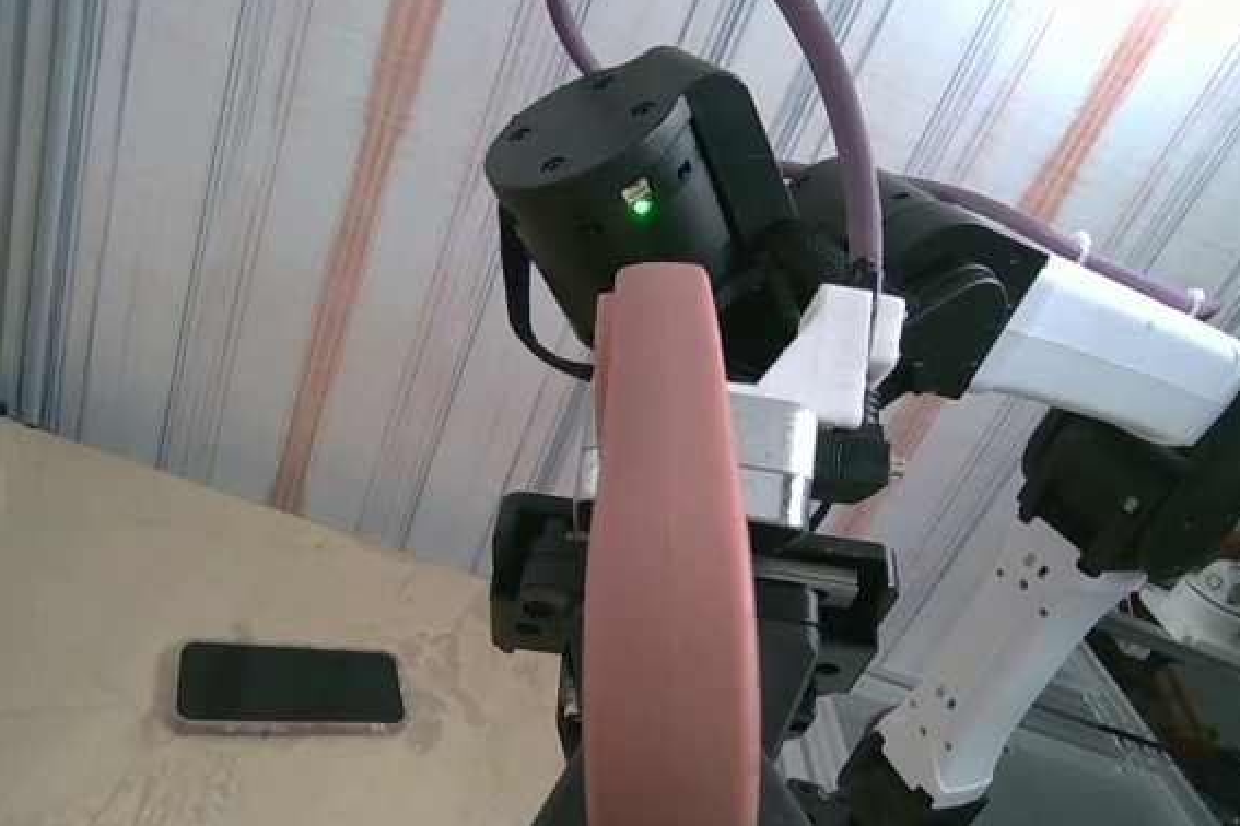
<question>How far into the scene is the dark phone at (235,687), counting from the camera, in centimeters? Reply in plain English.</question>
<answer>The camera is 56 cm from the dark phone at (235,687).</answer>
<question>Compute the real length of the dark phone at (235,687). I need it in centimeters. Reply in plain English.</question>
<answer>Somewhere around 14 cm.</answer>
